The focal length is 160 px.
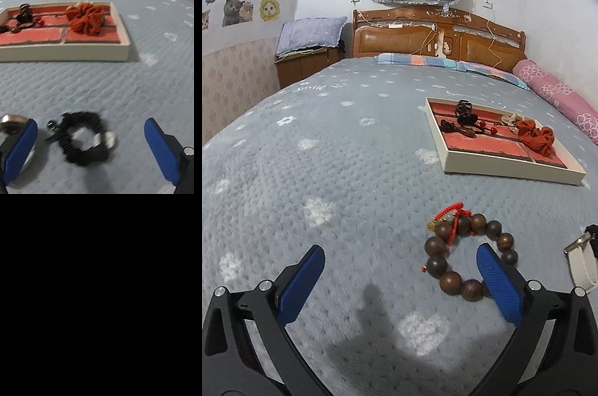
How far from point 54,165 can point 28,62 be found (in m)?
0.185

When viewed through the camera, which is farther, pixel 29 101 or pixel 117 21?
pixel 117 21

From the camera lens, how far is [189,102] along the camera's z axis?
21.0 centimetres

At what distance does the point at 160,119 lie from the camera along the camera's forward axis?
0.194 meters

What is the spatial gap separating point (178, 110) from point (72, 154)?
155 mm

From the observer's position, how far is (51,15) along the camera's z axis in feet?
1.282

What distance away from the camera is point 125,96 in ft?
0.712

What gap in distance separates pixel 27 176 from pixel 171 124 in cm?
18.5

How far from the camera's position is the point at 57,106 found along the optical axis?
20.1cm

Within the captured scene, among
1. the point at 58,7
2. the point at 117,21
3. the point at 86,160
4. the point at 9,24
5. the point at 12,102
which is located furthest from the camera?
the point at 58,7

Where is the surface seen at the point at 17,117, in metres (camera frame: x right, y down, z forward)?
(-0.084, 0.024, 0.151)

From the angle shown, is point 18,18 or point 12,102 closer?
point 12,102

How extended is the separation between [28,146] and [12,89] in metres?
0.154

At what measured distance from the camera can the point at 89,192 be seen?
0.136m

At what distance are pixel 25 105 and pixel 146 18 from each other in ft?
1.354

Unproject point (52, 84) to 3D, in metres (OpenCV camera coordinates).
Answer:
(-0.066, -0.017, 0.224)

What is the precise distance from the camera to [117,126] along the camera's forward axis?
0.617ft

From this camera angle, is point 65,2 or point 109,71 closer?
point 109,71

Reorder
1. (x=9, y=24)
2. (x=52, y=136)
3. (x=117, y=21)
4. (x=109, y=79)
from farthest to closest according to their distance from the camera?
(x=9, y=24), (x=117, y=21), (x=109, y=79), (x=52, y=136)

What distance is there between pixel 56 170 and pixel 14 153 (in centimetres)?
9.0

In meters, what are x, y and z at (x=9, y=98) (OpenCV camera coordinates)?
(-0.129, 0.005, 0.203)

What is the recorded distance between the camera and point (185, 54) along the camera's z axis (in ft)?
0.955

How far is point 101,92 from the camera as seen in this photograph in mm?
220
